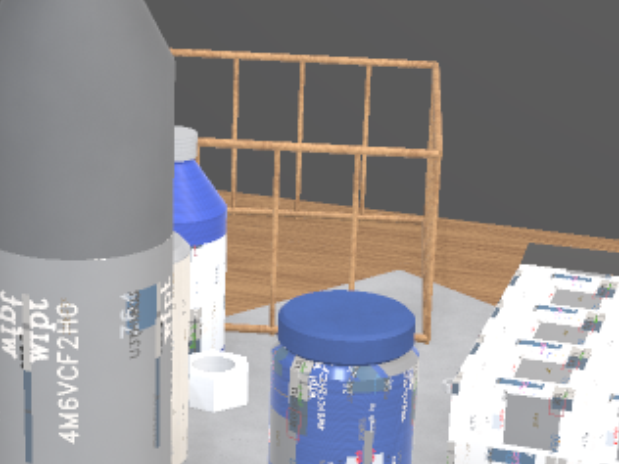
Q1. How far away from the viewer does the nut at [218, 380] sit? No need to be exact.
A1. 992 millimetres

Q2. Tell me how far it is between the nut at [218, 380] and the jar at [341, 423]. No need to be exact.
A2. 195 millimetres

Q3. Has the spot at pixel [24, 371] got more than 2000 millimetres of space between it and the camera? Write 1 for yes and 0 for no.
A3. 0

Q4. Need to know the nearer one: the spot at pixel [93, 188] or the spot at pixel [572, 410].
A4. The spot at pixel [93, 188]

Q5. What's the length of the vector from the spot at pixel [529, 277] to the spot at pixel [24, 371]? No need to be exact.
A5. 366 millimetres

Q6. Can you tell if the spot at pixel [241, 233] is closer to the camera than the spot at pixel [22, 302]? Write 1 for yes and 0 for no.
A6. 0

Q7. Guess how far the jar at [341, 423] is from the lens. No need to be exact.
A7. 809 millimetres

